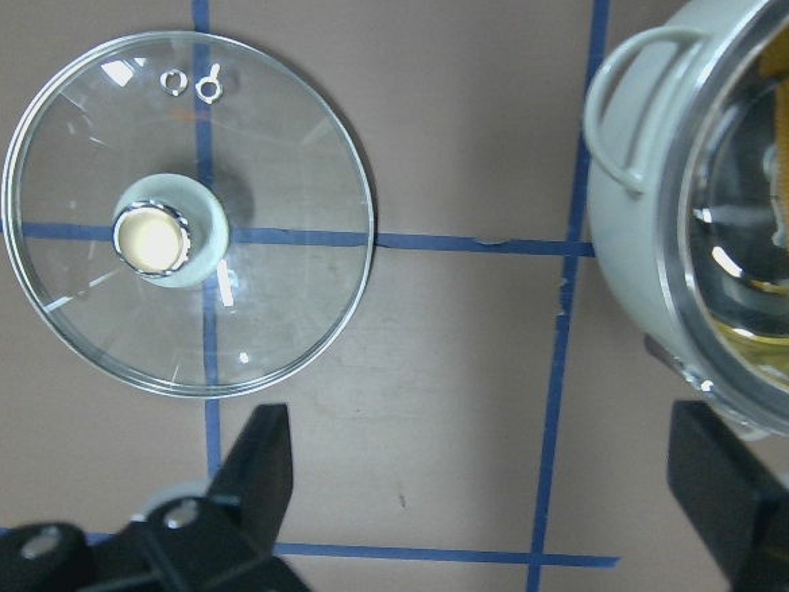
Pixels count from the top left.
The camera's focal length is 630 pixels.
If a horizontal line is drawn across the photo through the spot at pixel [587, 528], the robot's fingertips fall above it.
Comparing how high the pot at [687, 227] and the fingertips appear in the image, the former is higher.
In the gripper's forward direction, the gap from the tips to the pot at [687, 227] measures 5.1 inches.
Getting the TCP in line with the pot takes 3.8 inches right and 1.2 inches up.
